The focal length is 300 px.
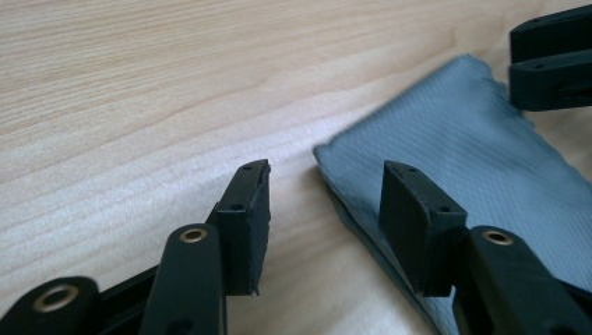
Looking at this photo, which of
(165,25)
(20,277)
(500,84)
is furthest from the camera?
(500,84)

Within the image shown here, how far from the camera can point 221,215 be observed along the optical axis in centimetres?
7.0

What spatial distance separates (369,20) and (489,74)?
7.6 cm

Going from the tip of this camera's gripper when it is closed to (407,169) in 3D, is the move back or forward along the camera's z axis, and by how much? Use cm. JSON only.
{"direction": "back", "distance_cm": 2.4}

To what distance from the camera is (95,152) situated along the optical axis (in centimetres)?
11.3

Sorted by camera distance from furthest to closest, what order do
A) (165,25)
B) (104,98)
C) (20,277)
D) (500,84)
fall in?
(500,84), (165,25), (104,98), (20,277)

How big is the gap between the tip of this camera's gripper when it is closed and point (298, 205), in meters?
0.014

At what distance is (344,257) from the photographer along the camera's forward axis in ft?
0.384

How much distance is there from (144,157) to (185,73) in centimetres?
4.4

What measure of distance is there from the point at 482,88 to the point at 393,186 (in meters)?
0.119

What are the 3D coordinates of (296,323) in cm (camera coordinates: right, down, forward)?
(0.0, 5.4, 10.4)

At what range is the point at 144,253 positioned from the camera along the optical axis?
103mm

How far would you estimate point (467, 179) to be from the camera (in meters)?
0.142

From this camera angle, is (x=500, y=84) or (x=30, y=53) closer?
(x=30, y=53)

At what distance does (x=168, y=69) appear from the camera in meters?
0.135

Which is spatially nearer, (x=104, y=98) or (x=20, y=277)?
(x=20, y=277)

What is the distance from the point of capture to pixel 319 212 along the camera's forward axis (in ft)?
0.402

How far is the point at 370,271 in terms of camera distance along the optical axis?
117mm

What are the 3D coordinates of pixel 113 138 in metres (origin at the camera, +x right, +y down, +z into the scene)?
(-0.071, -0.011, 0.117)

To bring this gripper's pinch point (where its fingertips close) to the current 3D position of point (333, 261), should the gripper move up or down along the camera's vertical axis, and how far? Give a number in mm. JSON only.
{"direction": "down", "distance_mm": 28}

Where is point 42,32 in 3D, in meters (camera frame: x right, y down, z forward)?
(-0.109, -0.058, 0.129)

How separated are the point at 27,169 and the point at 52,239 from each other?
2.8 centimetres

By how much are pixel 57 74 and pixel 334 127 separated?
0.118 m

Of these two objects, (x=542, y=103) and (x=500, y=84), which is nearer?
(x=542, y=103)

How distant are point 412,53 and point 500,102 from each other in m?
0.055

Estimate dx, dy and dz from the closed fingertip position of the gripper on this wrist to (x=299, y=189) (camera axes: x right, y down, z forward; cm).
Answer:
(-0.8, 0.1, 1.2)

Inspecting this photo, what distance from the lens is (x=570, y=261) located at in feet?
0.404
